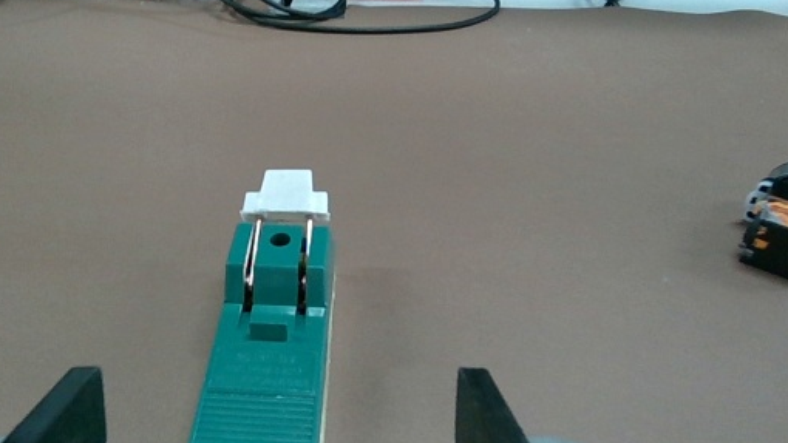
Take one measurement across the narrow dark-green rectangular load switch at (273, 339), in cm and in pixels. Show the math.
Real size: about 4.4 cm
Opposite edges: (215, 336), (328, 343)
Size in pixels = sqrt((328 - 215)^2 + (343 - 336)^2) = 113 px
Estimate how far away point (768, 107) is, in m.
0.448
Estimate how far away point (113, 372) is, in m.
0.256
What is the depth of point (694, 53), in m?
0.529
